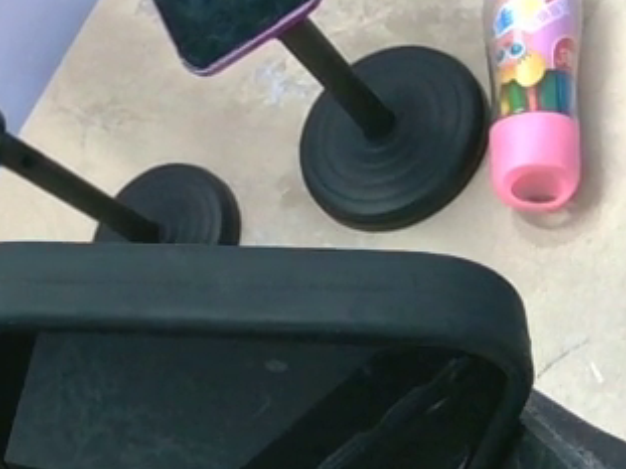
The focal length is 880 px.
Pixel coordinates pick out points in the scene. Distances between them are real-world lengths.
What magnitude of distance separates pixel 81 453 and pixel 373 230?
386 mm

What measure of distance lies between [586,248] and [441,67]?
0.436 ft

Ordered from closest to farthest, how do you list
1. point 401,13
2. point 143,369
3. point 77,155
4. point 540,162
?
point 143,369, point 540,162, point 401,13, point 77,155

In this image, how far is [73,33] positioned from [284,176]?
29.3 centimetres

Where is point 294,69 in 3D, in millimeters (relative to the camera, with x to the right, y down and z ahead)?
(-14, -106, 573)

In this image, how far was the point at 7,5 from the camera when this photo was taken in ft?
2.220

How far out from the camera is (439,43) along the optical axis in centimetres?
52.6

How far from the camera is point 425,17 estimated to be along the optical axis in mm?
538

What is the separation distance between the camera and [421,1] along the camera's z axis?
0.544m

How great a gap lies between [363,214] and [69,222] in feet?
0.802

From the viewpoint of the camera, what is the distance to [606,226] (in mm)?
435

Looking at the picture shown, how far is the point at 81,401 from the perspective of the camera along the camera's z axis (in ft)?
0.347

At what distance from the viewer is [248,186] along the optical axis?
554 mm

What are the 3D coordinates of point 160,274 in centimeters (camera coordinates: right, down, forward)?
(-1.7, 0.4, 9.6)

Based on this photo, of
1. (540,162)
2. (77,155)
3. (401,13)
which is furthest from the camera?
(77,155)

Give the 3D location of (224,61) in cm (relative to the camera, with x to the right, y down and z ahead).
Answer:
(-3.9, -7.4, 38.1)

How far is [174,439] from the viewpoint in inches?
4.45

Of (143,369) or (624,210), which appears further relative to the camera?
(624,210)

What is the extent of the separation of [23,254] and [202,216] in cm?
44.8

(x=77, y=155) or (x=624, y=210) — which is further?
(x=77, y=155)

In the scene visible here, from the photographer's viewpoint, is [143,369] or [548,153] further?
[548,153]

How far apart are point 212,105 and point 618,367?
12.52 inches

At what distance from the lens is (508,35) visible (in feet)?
1.487
